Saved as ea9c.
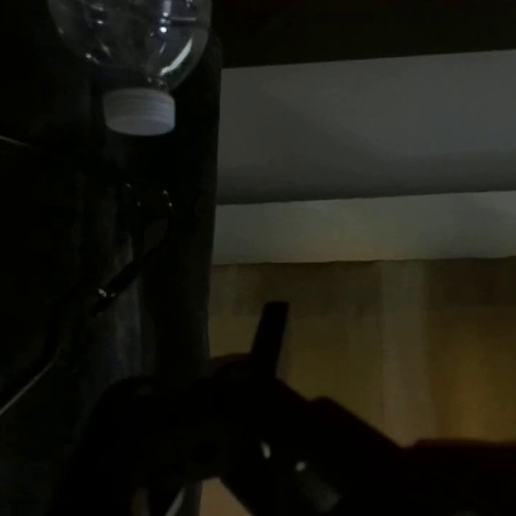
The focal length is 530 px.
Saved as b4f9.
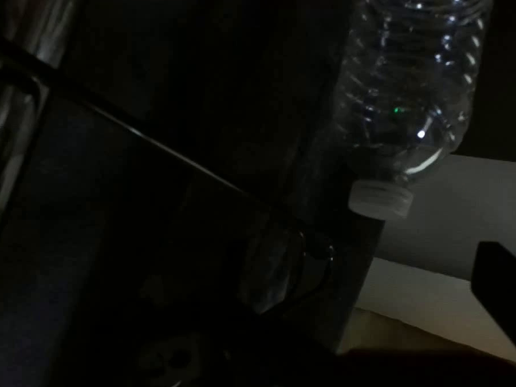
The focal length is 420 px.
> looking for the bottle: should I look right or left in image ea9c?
left
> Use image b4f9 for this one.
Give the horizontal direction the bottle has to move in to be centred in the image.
left
